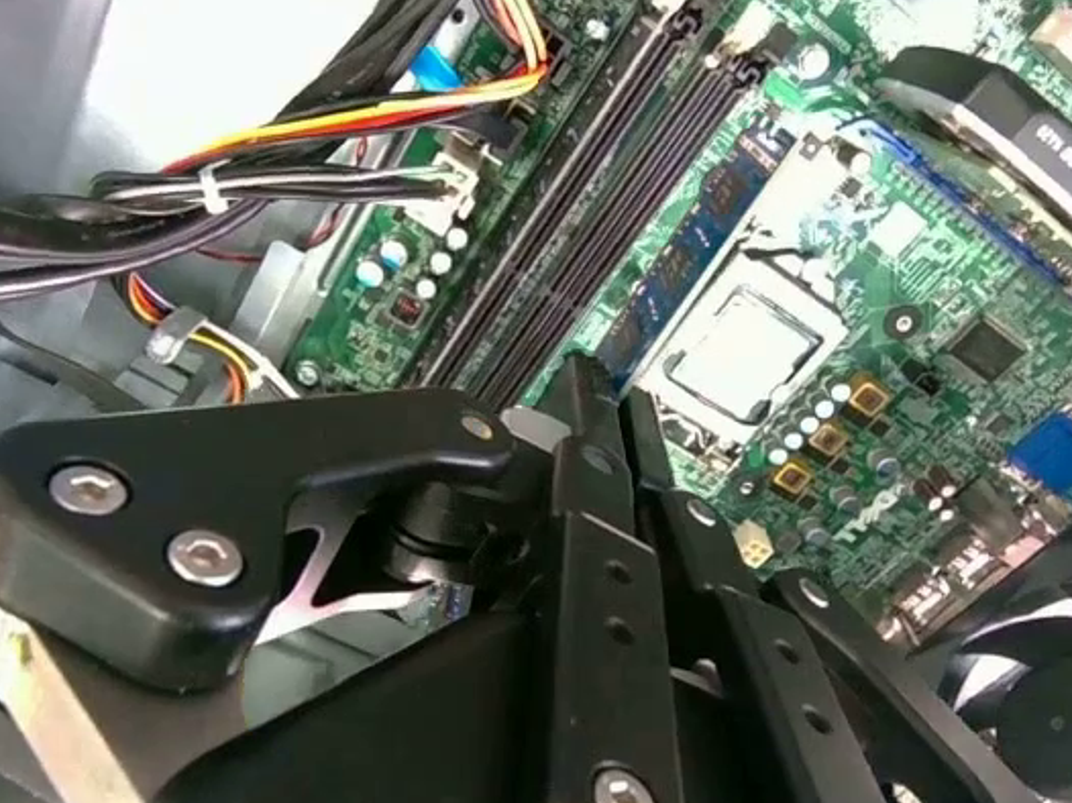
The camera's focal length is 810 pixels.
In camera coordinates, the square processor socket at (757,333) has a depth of 0.251m.
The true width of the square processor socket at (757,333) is 0.055m.
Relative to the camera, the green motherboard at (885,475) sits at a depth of 0.279m.
